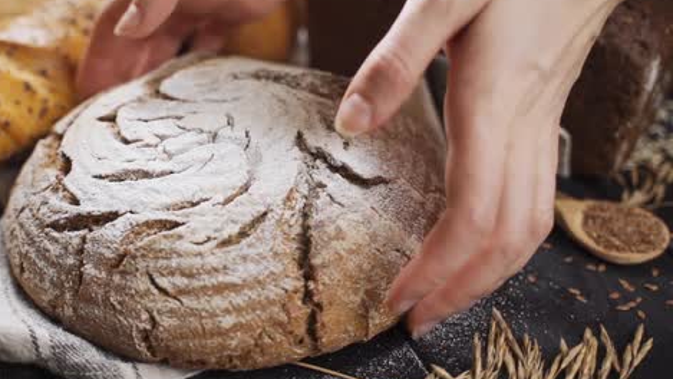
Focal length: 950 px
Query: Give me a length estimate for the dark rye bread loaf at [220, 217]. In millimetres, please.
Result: 204
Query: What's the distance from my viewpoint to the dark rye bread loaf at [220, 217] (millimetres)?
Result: 432
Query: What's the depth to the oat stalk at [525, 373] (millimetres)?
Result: 431
